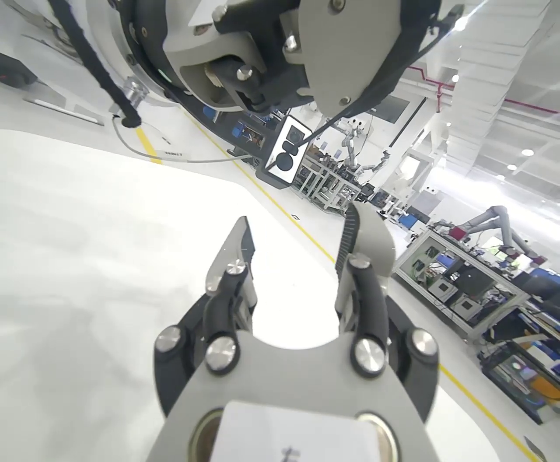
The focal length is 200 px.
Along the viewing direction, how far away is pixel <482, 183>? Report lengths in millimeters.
About 5820 millimeters.
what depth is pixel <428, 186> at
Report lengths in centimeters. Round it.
About 639 centimeters.
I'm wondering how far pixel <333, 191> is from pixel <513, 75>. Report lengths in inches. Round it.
About 186 inches.
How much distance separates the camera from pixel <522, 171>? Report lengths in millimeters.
About 5425 millimeters.
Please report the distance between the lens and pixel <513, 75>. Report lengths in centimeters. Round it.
About 429 centimeters.
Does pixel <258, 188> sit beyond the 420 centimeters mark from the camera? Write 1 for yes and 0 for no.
0
